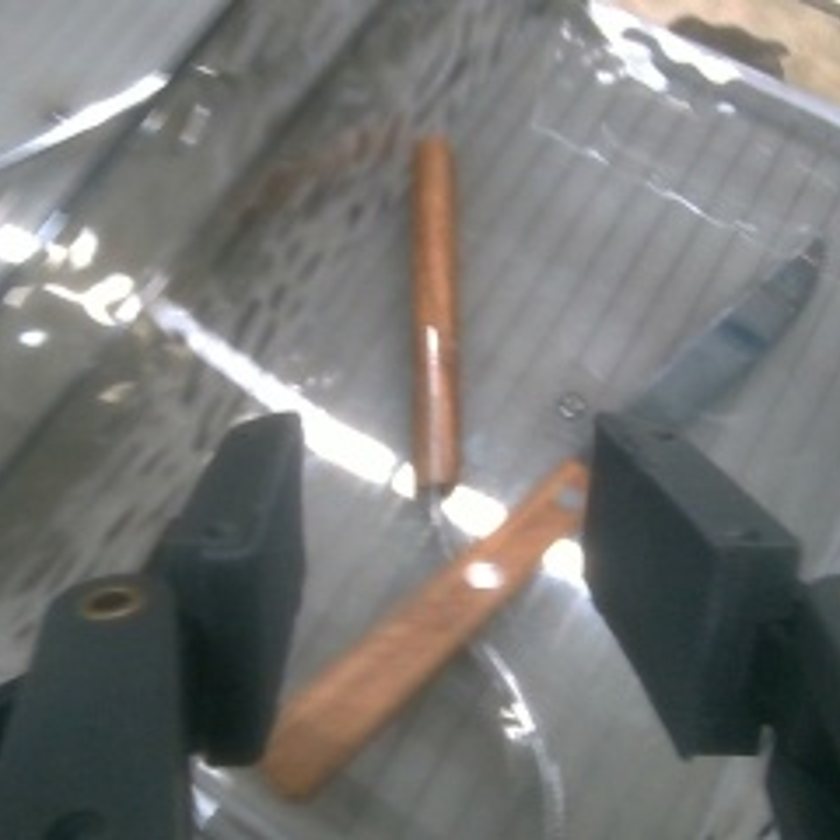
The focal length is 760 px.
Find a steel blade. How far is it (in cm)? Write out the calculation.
Pixel: (733, 344)
Edge pixels: (715, 321), (757, 363)
Size in pixels = √((757 − 715)² + (363 − 321)²) = 59 px
Real size ≈ 1.6 cm
Depth = focal length × real size ÷ size in pixels = 760 × 1.6 ÷ 59 = 20.6 cm
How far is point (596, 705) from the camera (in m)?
0.183
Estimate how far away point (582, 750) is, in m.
0.179
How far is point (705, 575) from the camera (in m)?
0.072
